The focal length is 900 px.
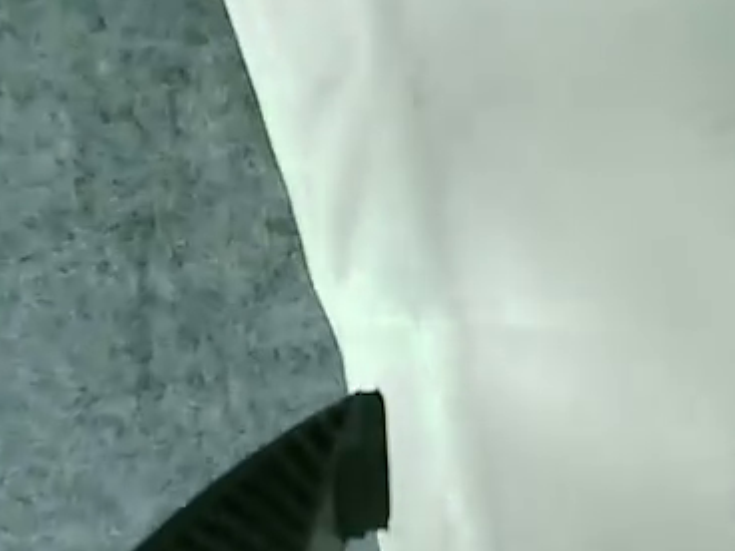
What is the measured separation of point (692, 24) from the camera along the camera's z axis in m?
0.133

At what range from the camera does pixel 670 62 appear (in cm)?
13.6

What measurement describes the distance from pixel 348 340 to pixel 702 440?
0.068 metres

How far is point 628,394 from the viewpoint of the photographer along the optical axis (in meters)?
0.159

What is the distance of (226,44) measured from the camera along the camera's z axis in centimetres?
13.8

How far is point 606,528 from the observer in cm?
17.0

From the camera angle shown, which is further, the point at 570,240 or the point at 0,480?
the point at 0,480

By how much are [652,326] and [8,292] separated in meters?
0.109

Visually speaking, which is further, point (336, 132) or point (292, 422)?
point (292, 422)

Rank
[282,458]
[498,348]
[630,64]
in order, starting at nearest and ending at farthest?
[282,458], [630,64], [498,348]

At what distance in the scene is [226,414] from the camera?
16.4 centimetres

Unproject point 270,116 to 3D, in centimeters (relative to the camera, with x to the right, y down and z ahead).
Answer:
(-1.5, -2.5, 14.3)

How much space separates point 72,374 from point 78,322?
0.010 metres

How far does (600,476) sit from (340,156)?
77 mm

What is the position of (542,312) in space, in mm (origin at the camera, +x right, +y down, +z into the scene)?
(30, 6, 154)

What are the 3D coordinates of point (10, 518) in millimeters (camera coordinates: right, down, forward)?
(-66, 45, 175)

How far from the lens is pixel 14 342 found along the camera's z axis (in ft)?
0.527

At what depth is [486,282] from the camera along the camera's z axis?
0.152 metres

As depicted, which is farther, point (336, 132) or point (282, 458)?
point (336, 132)

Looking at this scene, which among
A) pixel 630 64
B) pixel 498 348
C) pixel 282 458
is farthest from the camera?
pixel 498 348

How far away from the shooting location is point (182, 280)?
15.5 cm

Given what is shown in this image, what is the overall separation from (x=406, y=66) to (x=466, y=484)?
3.07 inches

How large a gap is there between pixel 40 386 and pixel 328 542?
0.250 feet
